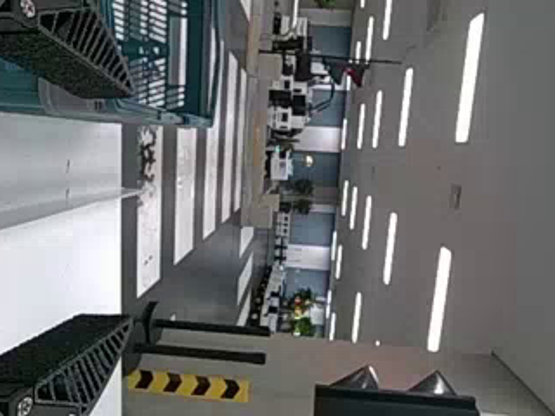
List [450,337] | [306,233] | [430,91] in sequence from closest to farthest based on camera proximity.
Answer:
[450,337], [430,91], [306,233]

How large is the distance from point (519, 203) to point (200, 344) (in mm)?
2677

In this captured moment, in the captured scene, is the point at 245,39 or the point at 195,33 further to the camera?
the point at 245,39

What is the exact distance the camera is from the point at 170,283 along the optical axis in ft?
10.442

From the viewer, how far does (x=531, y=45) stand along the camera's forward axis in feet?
9.389

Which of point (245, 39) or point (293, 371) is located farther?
point (245, 39)

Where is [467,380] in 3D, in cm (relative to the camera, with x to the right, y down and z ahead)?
(133.2, 121.3, 263.6)

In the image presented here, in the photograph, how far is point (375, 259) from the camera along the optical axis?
7680mm

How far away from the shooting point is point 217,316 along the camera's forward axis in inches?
210.76

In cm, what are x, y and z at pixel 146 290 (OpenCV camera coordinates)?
(-93.7, 59.0, 267.9)

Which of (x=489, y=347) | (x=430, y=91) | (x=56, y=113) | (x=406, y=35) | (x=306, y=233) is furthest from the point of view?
(x=306, y=233)

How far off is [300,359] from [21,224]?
271.9cm

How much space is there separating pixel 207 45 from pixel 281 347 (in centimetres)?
274.8

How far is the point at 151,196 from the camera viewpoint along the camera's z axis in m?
2.640

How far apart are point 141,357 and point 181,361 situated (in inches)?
10.64

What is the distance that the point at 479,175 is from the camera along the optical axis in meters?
3.530

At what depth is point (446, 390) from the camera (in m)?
1.805

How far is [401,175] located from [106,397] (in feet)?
20.300

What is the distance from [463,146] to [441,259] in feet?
4.165

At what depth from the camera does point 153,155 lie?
2.609 metres

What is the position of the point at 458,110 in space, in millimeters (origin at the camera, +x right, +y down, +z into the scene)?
(1992, -1081, 4131)

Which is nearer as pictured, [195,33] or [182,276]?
[195,33]

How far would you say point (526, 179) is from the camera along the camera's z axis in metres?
2.795
